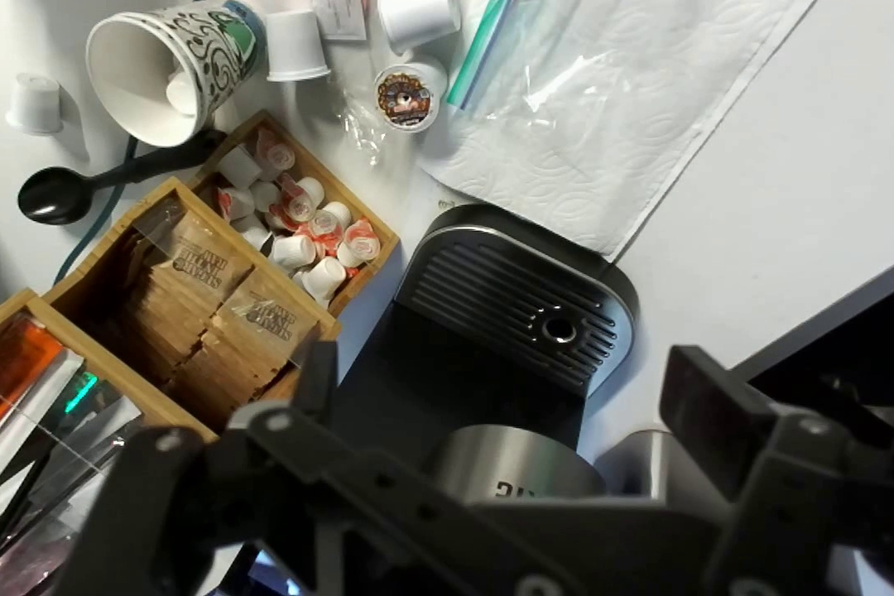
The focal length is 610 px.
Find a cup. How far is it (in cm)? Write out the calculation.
Position in the image: (294, 38)
Endpoints: (268, 48), (321, 43)
Apparent size = sqrt((321 - 268)^2 + (48 - 43)^2) = 53 px
Real size ≈ 4.0 cm
Depth = focal length * real size / apparent size = 610 * 4.0 / 53 = 46.0 cm
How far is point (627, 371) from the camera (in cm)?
56.8
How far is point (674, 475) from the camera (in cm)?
55.5
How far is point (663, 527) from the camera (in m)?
0.091
